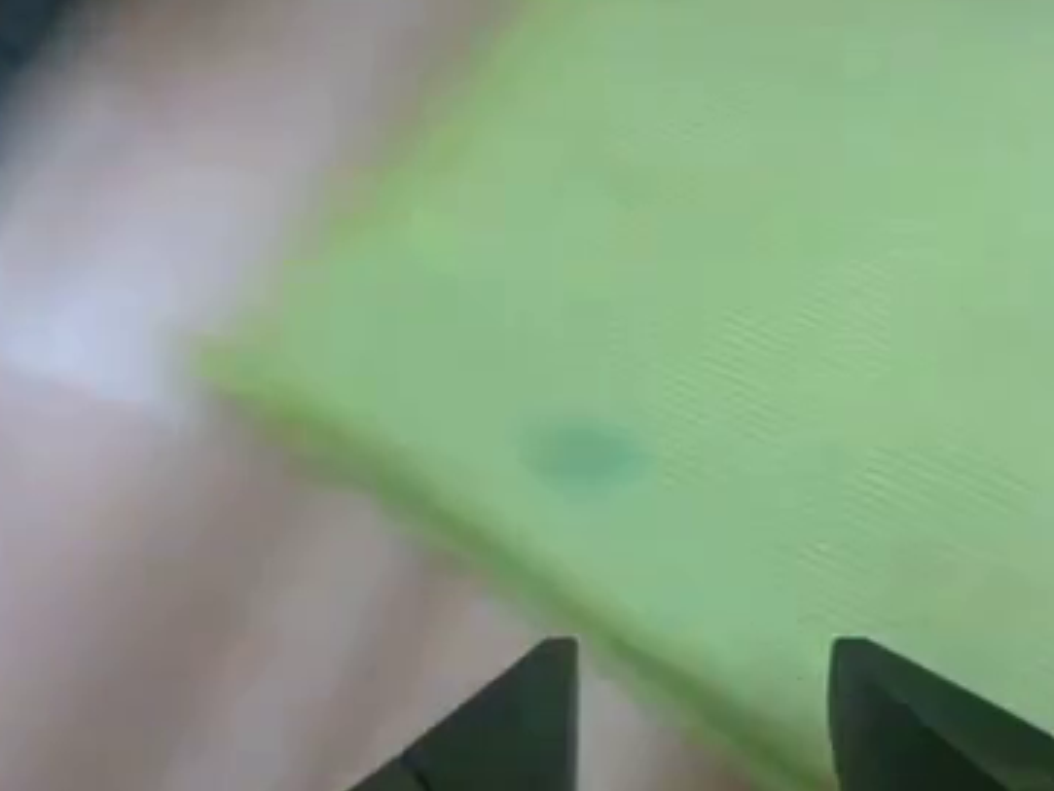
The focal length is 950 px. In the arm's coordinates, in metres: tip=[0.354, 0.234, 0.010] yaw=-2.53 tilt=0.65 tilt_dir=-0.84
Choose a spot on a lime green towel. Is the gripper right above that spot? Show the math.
Lime green towel: at (938, 316)
Going straight down, the gripper lands at: (703, 687)
Error right in the image: about 0.036 m
Error up in the image: about 0.053 m
Image right, in the arm's axes = (cos(yaw), sin(yaw)) = (cos(-2.53), sin(-2.53)) = (-0.819, -0.574)
Image up, in the arm's axes = (-sin(yaw), cos(yaw)) = (0.574, -0.819)
Move = error right * image right + error up * image up = 0.036 * (-0.819, -0.574) + 0.053 * (0.574, -0.819) = (0.001, -0.064) m
Target = tip + move = (0.354, 0.234) + (0.001, -0.064) = (0.355, 0.170) m
Length of the move = sqrt(0.001^2 + (-0.064)^2) = 0.064 m
Lined up (within 0.02 m)? 0.064 >= 0.02, so no
